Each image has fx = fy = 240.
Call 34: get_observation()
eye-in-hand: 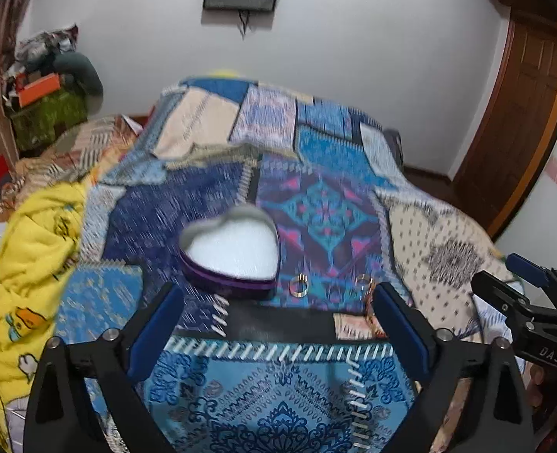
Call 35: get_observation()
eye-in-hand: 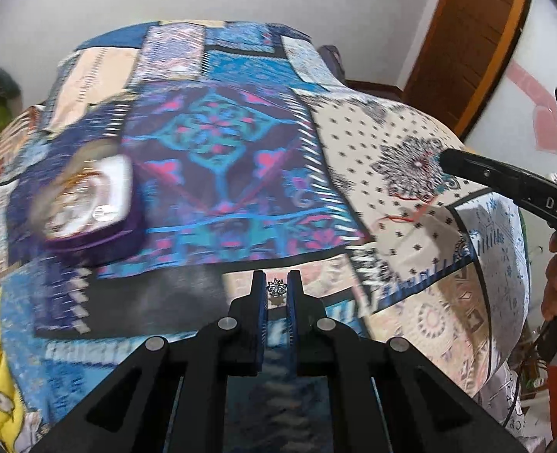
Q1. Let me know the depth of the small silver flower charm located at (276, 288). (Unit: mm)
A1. ~144mm.

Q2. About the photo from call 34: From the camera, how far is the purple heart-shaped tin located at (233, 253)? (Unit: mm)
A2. ~218mm.

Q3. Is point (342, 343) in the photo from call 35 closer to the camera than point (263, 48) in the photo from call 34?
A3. Yes.

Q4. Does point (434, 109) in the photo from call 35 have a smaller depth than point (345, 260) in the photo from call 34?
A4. No.

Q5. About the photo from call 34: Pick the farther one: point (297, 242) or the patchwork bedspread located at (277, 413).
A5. Point (297, 242).

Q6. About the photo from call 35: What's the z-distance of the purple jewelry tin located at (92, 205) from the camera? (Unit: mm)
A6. ~123mm.

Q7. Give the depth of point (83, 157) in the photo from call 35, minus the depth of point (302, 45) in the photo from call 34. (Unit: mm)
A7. -961mm.

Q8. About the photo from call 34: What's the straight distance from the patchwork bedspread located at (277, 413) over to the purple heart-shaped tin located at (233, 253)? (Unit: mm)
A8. ~147mm.

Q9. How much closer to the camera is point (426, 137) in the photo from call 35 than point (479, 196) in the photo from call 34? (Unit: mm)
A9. 1218mm.

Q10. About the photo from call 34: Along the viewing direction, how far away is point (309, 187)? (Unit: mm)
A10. ~334mm.

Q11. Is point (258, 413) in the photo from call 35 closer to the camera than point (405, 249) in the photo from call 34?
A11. Yes.

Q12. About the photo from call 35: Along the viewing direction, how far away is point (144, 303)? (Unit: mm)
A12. ~118mm.

